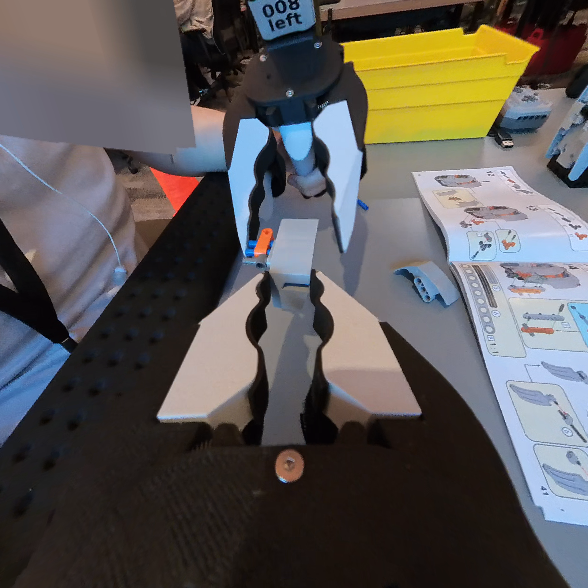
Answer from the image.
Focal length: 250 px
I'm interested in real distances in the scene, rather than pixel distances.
(1) Now find how far pixel <538, 30> is from pixel <562, 523>. A rough figure will do.
Solution: Approximately 415cm
(2) Now find how far pixel <302, 246> is from pixel <82, 413>. A rough figure will do.
Solution: Approximately 19cm
(3) Now find how far pixel <34, 446> is from pixel <538, 289>. A rough figure will do.
Solution: Approximately 38cm
(4) Pixel <538, 289> or pixel <34, 446>: which one is farther away from the camera?
Solution: Pixel <538, 289>
(5) What's the z-distance of pixel <302, 246> from the camera? A rough figure will do.
Solution: Approximately 14cm
